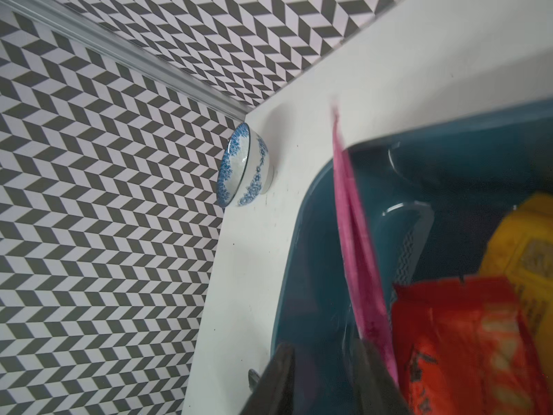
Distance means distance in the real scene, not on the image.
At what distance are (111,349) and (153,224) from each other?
24.3 centimetres

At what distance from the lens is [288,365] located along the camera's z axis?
0.250 feet

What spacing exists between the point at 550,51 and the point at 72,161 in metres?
0.614

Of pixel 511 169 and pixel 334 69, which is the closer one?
pixel 511 169

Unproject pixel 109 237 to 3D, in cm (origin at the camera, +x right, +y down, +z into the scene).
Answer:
(-32.3, 5.6, 48.6)

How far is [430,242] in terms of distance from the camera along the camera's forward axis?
0.148 meters

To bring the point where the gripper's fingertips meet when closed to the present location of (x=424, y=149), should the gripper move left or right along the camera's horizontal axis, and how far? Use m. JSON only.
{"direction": "right", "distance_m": 0.054}

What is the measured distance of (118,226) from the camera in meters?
0.491

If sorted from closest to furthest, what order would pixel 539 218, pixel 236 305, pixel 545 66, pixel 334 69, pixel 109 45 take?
pixel 539 218
pixel 545 66
pixel 334 69
pixel 236 305
pixel 109 45

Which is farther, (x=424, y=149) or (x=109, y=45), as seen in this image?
(x=109, y=45)

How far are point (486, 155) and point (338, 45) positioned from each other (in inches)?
11.37

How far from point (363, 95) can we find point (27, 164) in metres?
0.531

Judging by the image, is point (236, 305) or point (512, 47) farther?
point (236, 305)

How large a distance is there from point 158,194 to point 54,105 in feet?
0.670

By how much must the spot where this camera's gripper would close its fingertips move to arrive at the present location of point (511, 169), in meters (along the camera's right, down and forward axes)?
(0.089, -0.068, 0.000)

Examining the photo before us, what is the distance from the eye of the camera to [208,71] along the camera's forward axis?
47.7 centimetres

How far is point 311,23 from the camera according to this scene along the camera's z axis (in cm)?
30.2

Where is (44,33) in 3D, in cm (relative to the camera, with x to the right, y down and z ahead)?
(-37.3, -26.2, 42.2)

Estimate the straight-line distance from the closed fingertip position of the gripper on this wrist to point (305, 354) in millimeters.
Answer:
70

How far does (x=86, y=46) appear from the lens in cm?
44.8

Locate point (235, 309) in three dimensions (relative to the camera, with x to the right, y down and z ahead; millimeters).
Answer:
(-65, 155, 382)

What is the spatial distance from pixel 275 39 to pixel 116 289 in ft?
1.711

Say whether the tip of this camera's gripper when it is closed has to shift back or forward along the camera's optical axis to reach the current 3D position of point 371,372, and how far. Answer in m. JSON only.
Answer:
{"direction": "back", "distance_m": 0.024}

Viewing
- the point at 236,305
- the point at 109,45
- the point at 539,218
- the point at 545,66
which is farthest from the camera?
the point at 109,45

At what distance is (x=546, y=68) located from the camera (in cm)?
12.1

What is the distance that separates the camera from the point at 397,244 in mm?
166

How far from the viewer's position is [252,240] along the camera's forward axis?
37.7 cm
